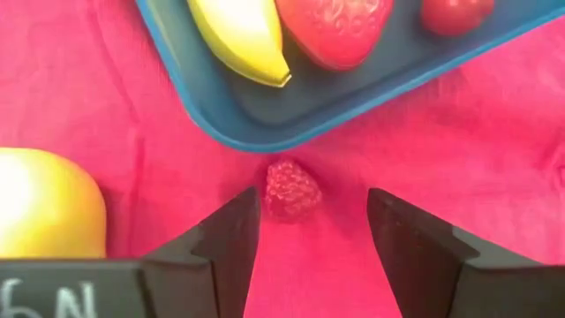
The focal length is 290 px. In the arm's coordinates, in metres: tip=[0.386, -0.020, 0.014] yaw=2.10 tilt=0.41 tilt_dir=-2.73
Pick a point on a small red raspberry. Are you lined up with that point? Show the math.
Small red raspberry: pixel (291, 187)
Where the gripper would land: (302, 200)
Error right in the image ≈ -0.005 m
Error up in the image ≈ 0.006 m
Image right, in the arm's axes = (cos(yaw), sin(yaw)) = (cos(2.10), sin(2.10)) = (-0.505, 0.863)
Image up, in the arm's axes = (-sin(yaw), cos(yaw)) = (-0.863, -0.505)
Move = error right × image right + error up × image up = -0.005 × (-0.505, 0.863) + 0.006 × (-0.863, -0.505) = (-0.003, -0.007) m
New position = tip + move = (0.386, -0.020) + (-0.003, -0.007) = (0.383, -0.027) m
Distance to move = √((-0.003)² + (-0.007)²) = 0.008 m
Lined up (within 0.02 m)? 0.008 < 0.02, so yes
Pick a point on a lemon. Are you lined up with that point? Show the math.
Lemon: pixel (44, 212)
Where the gripper would land: (302, 200)
Error right in the image ≈ -0.091 m
Error up in the image ≈ -0.001 m
Image right, in the arm's axes = (cos(yaw), sin(yaw)) = (cos(2.10), sin(2.10)) = (-0.505, 0.863)
Image up, in the arm's axes = (-sin(yaw), cos(yaw)) = (-0.863, -0.505)
Move = error right × image right + error up × image up = -0.091 × (-0.505, 0.863) + (-0.001) × (-0.863, -0.505) = (0.047, -0.078) m
New position = tip + move = (0.386, -0.020) + (0.047, -0.078) = (0.433, -0.098) m
Distance to move = √(0.047² + (-0.078)²) = 0.091 m
Lined up (within 0.02 m)? 0.091 ≥ 0.02, so no
